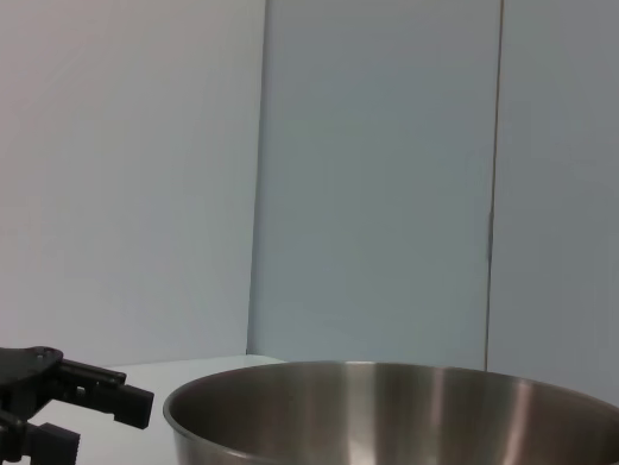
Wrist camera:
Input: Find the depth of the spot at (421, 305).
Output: Roughly 781 mm.
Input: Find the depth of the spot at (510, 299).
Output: Roughly 693 mm.
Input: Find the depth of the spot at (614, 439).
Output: Roughly 333 mm.
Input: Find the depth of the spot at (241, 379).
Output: Roughly 416 mm.
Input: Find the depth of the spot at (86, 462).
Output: Roughly 537 mm.
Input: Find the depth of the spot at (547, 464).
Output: Roughly 369 mm.
